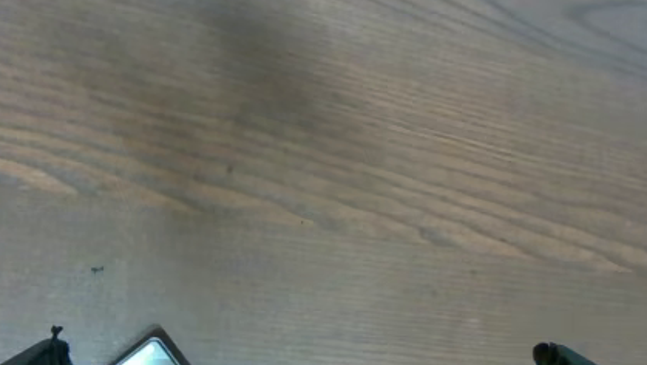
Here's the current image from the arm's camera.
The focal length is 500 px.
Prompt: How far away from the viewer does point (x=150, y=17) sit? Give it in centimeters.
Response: It's roughly 36.2 centimeters from the lens.

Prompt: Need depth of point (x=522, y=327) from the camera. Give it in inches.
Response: I'd estimate 15.5 inches.

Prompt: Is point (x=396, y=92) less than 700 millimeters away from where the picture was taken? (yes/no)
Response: yes

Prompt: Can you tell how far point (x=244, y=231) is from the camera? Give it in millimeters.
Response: It's about 344 millimeters away.

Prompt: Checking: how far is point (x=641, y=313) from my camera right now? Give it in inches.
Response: Around 17.0 inches.

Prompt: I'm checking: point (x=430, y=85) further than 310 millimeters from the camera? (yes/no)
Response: yes

